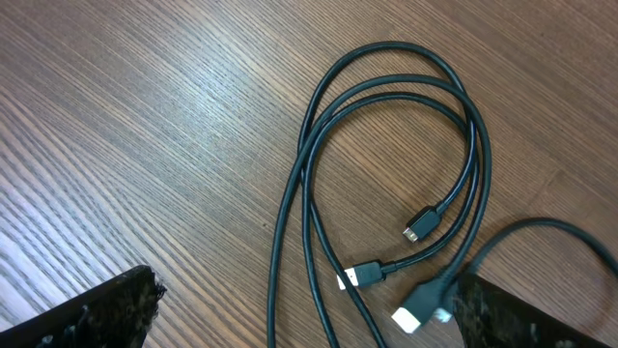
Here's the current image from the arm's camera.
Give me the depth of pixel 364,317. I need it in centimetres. ~21.3 cm.
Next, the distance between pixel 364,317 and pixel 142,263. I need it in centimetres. ~15.7 cm.
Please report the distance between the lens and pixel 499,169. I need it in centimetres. ~23.0 cm.
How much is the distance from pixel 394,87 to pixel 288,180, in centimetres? ~10.4 cm.
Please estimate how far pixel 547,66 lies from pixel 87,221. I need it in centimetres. ~35.6 cm.
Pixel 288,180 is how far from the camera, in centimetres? ~22.1 cm.
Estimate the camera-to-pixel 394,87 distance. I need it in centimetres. ~23.1 cm.
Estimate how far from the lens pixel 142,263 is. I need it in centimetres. ~21.4 cm.
